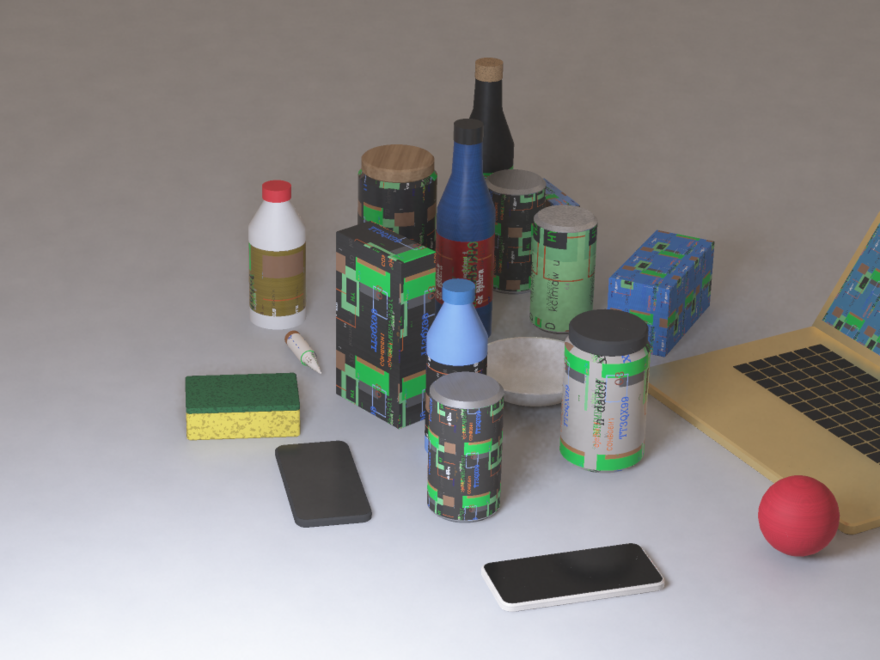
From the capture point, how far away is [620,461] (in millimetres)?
2173

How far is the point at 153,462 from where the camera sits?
7.159 ft

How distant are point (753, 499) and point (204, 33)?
1.432m

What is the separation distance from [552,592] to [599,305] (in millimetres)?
595

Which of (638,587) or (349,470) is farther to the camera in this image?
(349,470)

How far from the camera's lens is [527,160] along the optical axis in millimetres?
2890

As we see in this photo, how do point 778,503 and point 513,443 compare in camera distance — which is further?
point 513,443

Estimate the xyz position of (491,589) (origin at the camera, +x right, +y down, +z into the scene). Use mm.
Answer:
(43, 220, 1989)

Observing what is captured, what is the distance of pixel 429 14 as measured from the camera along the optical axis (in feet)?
11.152

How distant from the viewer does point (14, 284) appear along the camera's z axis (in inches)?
99.59

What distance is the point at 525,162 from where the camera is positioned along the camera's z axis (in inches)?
113.46

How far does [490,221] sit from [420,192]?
0.488ft

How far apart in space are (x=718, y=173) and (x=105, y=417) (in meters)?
0.937

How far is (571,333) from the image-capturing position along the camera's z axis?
2.144 meters

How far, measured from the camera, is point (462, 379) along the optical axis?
208.0cm

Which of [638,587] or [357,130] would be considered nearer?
[638,587]

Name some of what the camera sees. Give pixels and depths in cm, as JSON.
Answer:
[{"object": "jar", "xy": [605, 391], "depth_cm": 213.9}, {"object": "sponge", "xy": [242, 406], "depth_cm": 221.2}]

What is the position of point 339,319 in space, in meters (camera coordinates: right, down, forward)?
(-0.097, -0.010, 2.274)
